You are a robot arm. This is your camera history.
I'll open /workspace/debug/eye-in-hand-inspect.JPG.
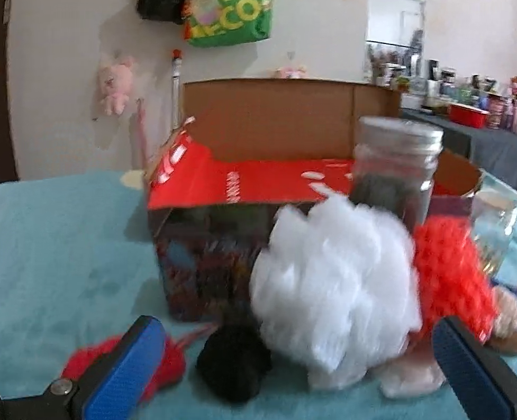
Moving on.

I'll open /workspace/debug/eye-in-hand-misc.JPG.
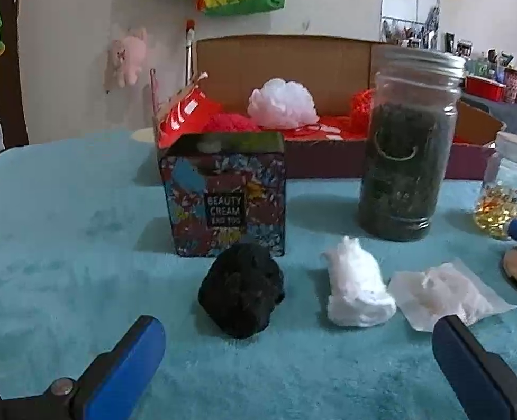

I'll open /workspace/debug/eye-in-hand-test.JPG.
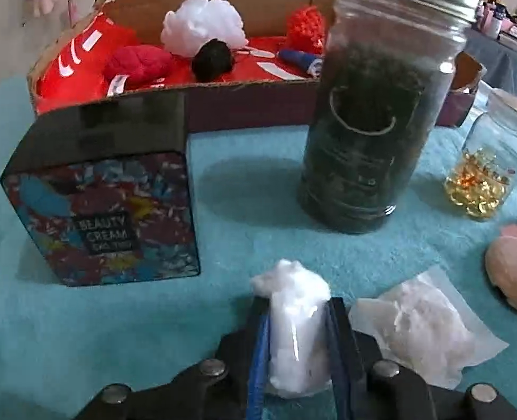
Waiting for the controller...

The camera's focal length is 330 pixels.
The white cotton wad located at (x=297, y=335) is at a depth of 103 mm.
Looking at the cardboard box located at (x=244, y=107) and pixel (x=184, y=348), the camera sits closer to pixel (x=184, y=348).
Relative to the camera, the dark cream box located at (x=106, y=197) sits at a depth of 101 mm.
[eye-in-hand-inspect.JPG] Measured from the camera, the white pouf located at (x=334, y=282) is 137 mm away.
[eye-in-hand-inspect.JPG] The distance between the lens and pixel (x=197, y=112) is 507 mm.
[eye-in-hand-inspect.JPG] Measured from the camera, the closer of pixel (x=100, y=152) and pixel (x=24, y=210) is pixel (x=24, y=210).
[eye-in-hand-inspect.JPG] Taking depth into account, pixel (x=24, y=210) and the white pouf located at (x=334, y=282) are 457 mm apart.
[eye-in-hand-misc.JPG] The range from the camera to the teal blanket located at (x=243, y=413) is 106 mm.
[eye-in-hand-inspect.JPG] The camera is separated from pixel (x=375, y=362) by 138 mm.
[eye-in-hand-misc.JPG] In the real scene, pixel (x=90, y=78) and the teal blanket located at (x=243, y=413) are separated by 1590 mm, point to point.
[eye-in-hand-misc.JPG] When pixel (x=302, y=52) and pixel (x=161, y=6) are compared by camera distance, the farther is pixel (x=161, y=6).
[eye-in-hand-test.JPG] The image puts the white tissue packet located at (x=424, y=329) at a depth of 112 mm.
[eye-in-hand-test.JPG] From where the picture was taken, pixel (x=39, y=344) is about 107 mm away.
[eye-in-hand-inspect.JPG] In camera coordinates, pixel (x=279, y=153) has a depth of 545 mm.
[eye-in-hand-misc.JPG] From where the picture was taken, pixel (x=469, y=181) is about 303 mm away.
